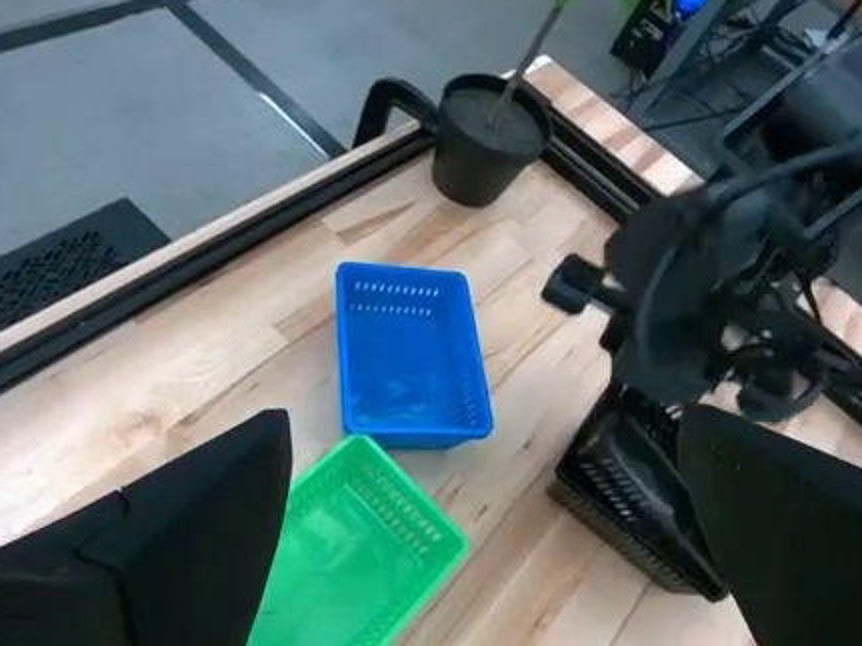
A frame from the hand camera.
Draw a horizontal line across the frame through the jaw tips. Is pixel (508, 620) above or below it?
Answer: below
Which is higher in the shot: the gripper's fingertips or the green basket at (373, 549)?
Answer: the gripper's fingertips
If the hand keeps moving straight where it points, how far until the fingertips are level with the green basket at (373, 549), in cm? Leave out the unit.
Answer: 29.9
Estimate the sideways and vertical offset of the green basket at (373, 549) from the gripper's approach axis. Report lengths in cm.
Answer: left by 5.1 / down by 26.6
